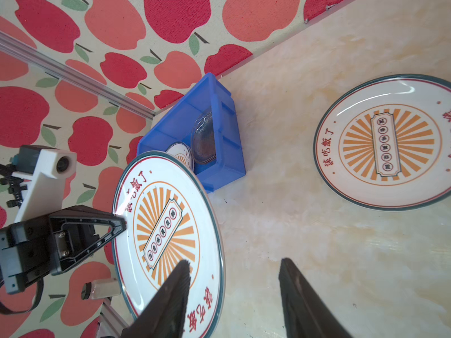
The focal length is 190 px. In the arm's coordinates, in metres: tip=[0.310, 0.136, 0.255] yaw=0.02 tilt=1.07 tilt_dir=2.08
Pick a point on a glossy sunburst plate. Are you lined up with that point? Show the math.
Glossy sunburst plate: at (400, 140)
Where the gripper would land if it went straight down: (345, 256)
Gap right in the picture ≈ 0.100 m
Gap up in the picture ≈ 0.133 m
Picture right, in the arm's axes = (cos(yaw), sin(yaw)) = (cos(0.02), sin(0.02)) = (1.000, 0.020)
Picture up, in the arm's axes = (-sin(yaw), cos(yaw)) = (-0.020, 1.000)
Move = gap right × picture right + gap up × picture up = 0.100 × (1.000, 0.020) + 0.133 × (-0.020, 1.000) = (0.097, 0.135) m
Goal = tip + move = (0.310, 0.136) + (0.097, 0.135) = (0.407, 0.271) m
Distance to move = √(0.097² + 0.135²) = 0.166 m
Lined up (within 0.02 m)? 0.166 ≥ 0.02, so no
